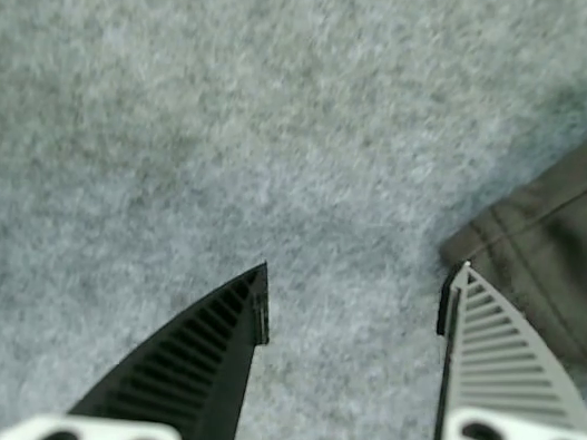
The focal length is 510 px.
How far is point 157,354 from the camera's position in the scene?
9.6 cm

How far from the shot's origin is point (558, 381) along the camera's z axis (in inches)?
3.43

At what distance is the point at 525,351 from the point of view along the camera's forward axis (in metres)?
0.10

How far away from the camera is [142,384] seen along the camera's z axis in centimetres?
8.9

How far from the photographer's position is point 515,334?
0.10 metres

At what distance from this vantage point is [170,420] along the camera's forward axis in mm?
83

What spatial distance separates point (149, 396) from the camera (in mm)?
87
